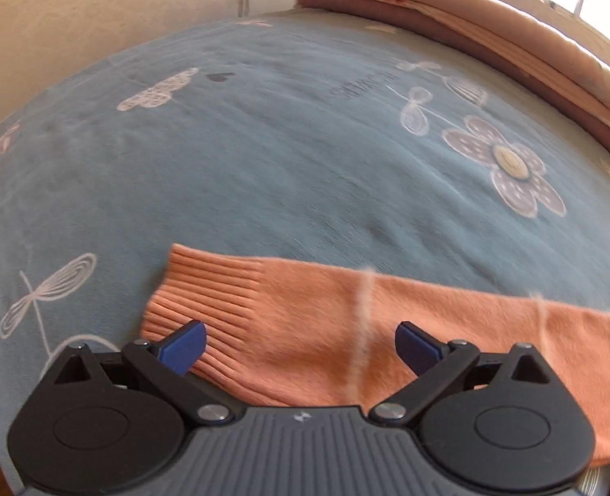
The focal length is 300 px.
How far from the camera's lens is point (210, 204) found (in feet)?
0.718

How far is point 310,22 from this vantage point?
58.7 cm

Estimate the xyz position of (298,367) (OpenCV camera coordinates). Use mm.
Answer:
(-3, 63, 150)

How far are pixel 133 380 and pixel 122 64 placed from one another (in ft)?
1.976

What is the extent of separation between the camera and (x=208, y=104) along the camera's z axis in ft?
1.016

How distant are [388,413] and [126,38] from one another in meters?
1.358

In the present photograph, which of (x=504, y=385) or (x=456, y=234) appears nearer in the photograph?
(x=504, y=385)

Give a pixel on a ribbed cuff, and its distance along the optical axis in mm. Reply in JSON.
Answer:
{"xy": [208, 287], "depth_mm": 170}

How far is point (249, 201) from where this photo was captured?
0.223 meters

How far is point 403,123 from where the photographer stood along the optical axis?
304 millimetres

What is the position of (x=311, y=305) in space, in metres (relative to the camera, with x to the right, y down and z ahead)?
(0.004, 0.033, 0.171)

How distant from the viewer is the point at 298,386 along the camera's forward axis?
143 mm

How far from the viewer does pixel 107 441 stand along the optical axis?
43 millimetres

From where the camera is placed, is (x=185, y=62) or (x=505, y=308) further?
(x=185, y=62)

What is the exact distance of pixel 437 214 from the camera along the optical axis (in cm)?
22.7

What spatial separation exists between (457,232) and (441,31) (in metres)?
0.708

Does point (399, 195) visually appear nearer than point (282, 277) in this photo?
No

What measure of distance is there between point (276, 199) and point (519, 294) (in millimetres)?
203
